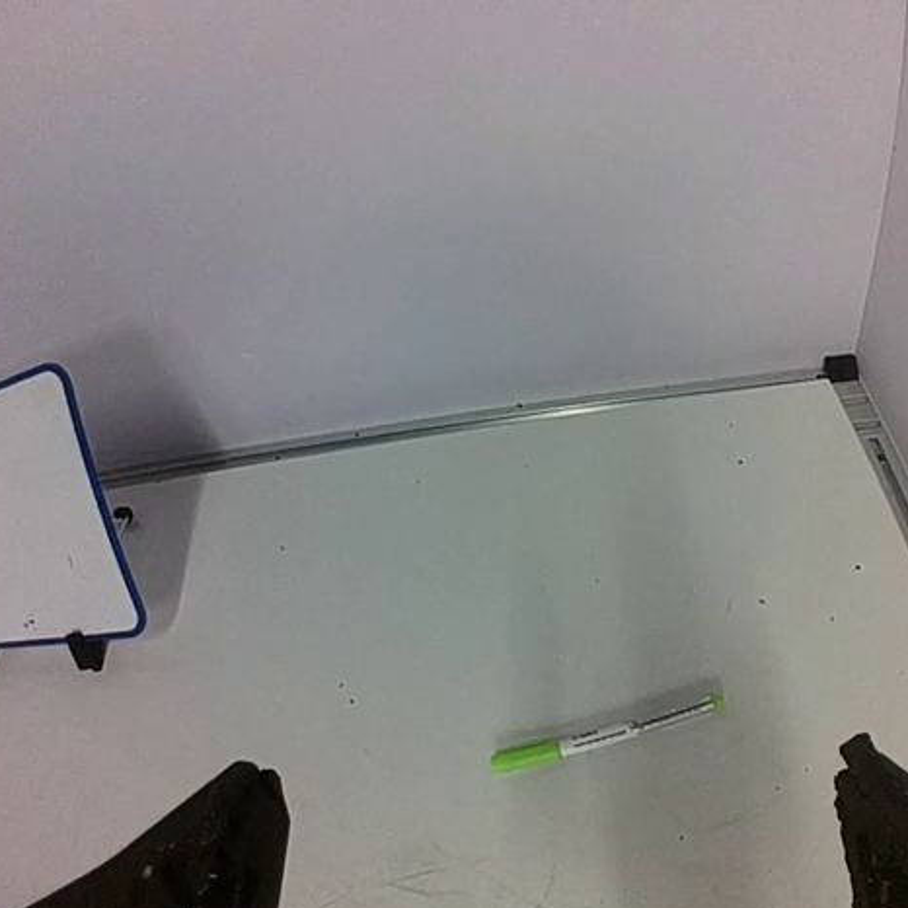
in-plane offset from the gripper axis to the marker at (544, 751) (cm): left 0.8; down 22.3
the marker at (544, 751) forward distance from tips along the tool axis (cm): 19.4
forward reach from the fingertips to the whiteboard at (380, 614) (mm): 297
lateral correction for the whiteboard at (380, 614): left
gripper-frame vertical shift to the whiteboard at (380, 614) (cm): down 20.5
